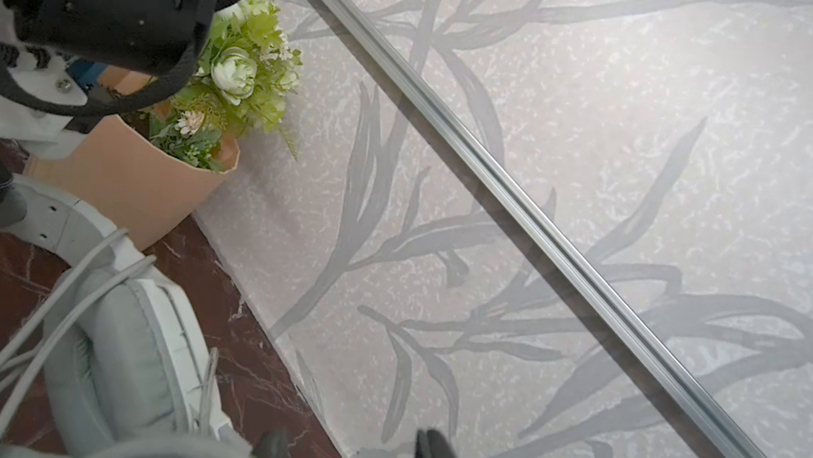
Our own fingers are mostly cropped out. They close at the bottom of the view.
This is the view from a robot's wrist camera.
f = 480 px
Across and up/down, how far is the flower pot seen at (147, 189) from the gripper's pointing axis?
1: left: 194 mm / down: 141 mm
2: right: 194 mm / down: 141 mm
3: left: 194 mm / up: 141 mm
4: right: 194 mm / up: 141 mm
1
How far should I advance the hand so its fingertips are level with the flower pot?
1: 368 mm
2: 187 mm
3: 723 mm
1
